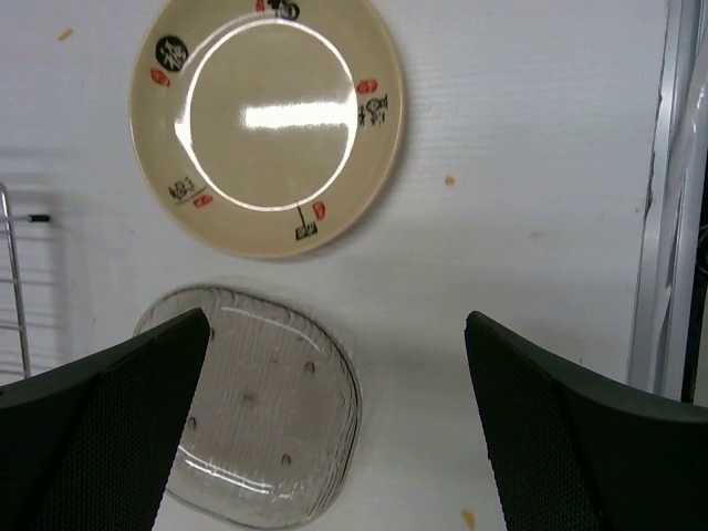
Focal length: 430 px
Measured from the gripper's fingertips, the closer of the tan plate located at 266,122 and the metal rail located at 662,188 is the tan plate.
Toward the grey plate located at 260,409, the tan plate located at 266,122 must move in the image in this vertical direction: down.
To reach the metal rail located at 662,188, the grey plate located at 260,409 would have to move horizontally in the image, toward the right.
